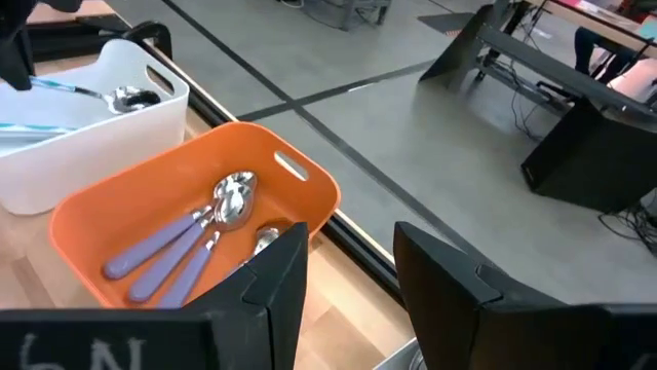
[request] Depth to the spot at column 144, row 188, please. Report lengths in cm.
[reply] 29.1 cm
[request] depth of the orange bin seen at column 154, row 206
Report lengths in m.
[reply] 0.309 m
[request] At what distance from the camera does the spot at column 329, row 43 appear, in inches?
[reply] 109.3 in
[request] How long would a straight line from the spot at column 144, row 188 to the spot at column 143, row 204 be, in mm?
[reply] 17 mm
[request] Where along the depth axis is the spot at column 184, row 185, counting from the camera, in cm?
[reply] 32.9 cm
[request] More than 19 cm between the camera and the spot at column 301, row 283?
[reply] no
